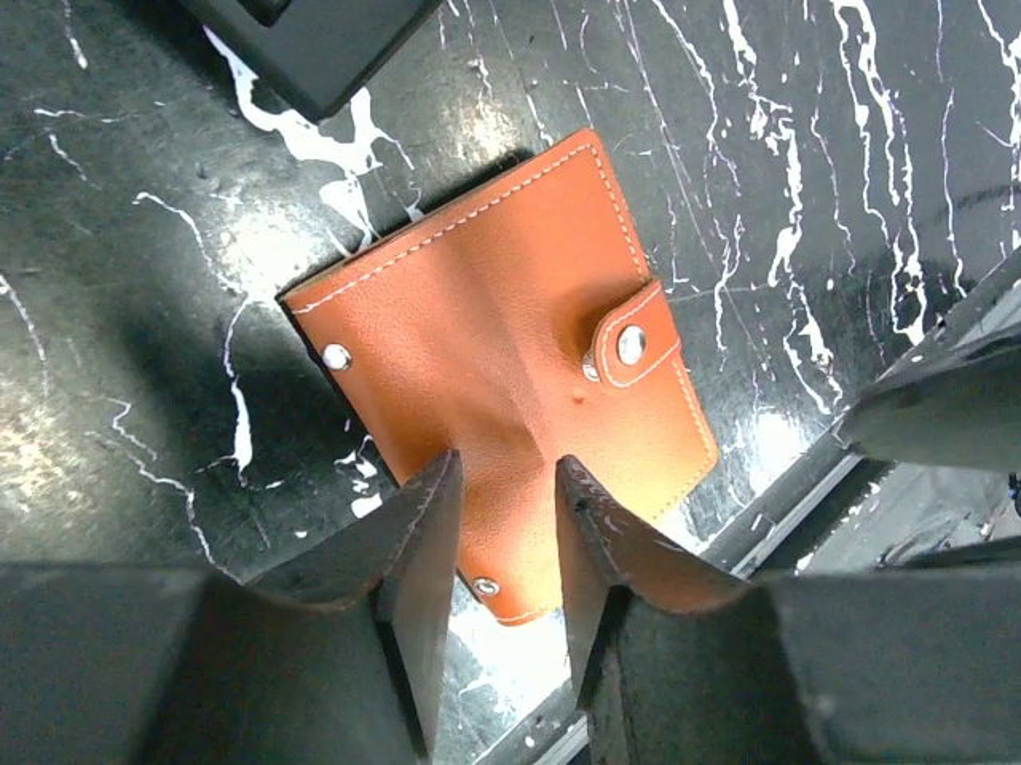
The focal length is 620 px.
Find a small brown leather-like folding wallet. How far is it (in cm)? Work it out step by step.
Position in the image: (501, 333)
Opposite edges: (389, 466), (670, 313)
Span in pixels = √((670 − 389)² + (466 − 313)²) = 320 px
Physical span ≈ 8.1 cm
Distance = focal length × physical span ÷ span in pixels = 620 × 8.1 ÷ 320 = 15.7 cm
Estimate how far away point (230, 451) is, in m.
0.135
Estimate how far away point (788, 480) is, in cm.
24.2
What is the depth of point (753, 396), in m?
0.217
